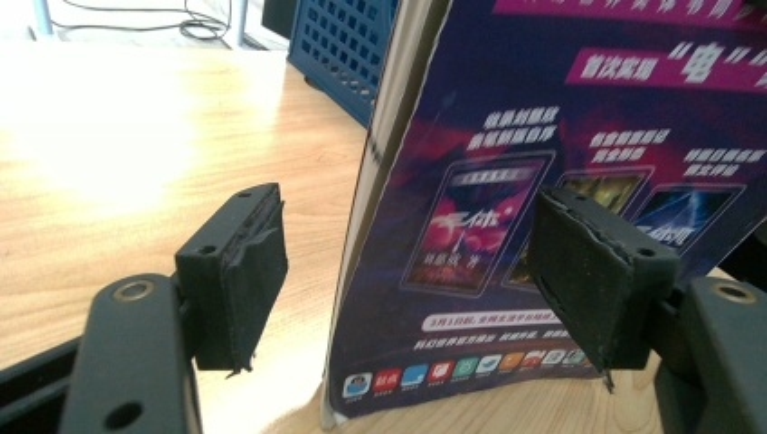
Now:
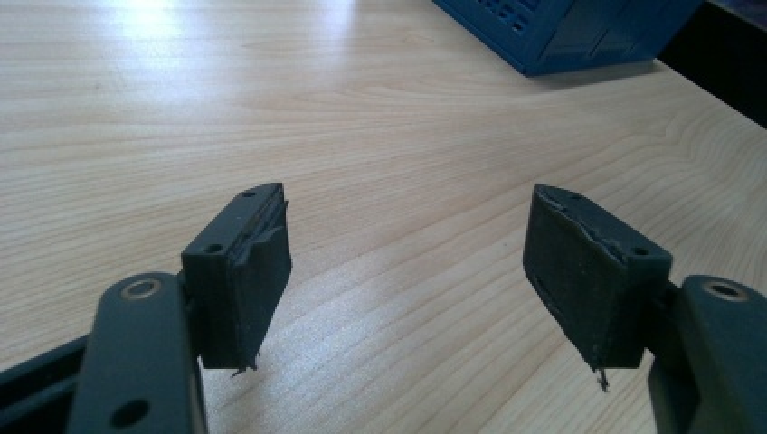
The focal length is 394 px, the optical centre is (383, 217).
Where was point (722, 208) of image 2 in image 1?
hidden
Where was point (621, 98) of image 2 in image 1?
hidden
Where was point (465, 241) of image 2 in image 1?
hidden
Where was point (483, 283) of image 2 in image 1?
[382, 412]
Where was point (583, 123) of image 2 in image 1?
hidden
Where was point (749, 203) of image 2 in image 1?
hidden
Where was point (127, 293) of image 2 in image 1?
on the gripper
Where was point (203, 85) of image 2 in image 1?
[120, 236]
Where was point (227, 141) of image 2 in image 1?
hidden
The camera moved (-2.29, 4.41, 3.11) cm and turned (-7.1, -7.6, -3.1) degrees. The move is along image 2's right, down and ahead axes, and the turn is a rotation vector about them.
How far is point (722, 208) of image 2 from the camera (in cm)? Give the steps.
In image 1: hidden, so can't triangulate
Depth by eye ≈ 27.6 cm
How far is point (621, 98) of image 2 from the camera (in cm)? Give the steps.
In image 1: hidden, so can't triangulate
Depth by eye ≈ 35.6 cm
